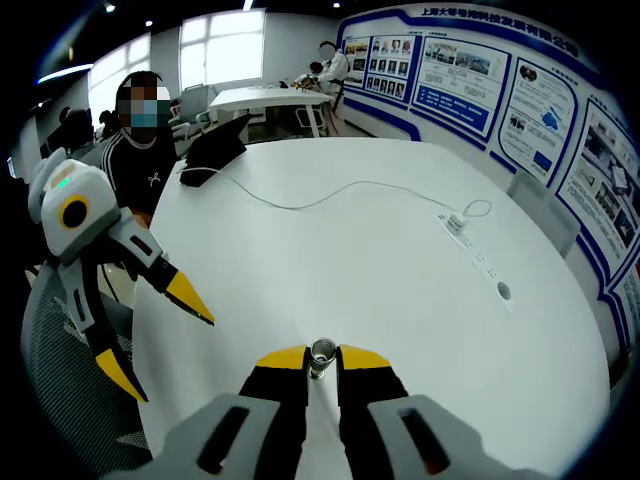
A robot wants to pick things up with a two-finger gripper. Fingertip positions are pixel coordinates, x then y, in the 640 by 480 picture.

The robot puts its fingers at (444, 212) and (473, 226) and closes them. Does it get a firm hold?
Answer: No

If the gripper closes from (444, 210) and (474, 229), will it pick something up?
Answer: No

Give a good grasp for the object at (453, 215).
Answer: [[446, 219], [470, 220]]

